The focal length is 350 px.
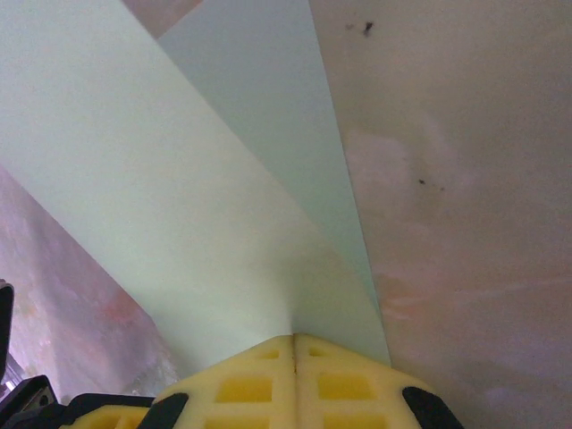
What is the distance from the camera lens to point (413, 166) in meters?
0.062

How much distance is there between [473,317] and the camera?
0.063 m

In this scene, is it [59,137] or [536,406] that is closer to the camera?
[536,406]

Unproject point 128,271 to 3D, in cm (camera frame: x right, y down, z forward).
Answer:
(-6.9, 2.4, 14.9)

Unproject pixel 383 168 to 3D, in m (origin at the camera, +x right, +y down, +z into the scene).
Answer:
(0.018, -0.009, 0.065)

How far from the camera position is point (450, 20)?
0.052 m

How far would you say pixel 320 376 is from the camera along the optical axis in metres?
0.070

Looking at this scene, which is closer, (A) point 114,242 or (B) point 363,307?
(B) point 363,307

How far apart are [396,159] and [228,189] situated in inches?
1.86

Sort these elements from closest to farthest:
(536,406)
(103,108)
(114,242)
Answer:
(536,406) → (103,108) → (114,242)

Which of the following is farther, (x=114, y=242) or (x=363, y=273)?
(x=114, y=242)

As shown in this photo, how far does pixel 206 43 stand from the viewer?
84 millimetres

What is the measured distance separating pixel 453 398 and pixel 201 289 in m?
0.079

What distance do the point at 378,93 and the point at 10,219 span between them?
293 millimetres

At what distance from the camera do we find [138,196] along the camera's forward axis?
4.91 inches

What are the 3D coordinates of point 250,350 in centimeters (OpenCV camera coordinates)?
(-0.9, 3.2, 8.1)

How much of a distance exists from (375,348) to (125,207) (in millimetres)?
105

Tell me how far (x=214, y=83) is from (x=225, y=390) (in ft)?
0.229

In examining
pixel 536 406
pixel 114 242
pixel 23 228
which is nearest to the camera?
pixel 536 406

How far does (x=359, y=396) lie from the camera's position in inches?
2.84

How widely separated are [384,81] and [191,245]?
0.256ft

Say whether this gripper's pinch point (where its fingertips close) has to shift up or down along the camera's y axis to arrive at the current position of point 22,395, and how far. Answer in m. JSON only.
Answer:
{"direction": "down", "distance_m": 0.047}

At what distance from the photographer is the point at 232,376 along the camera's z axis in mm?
71

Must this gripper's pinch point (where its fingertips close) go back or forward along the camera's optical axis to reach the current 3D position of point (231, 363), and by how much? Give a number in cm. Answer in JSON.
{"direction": "back", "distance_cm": 1.7}

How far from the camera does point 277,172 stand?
0.081 m

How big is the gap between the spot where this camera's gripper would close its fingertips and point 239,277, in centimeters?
2.6

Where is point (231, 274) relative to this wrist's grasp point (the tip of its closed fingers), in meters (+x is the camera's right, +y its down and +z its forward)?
(-0.019, -0.019, 0.011)
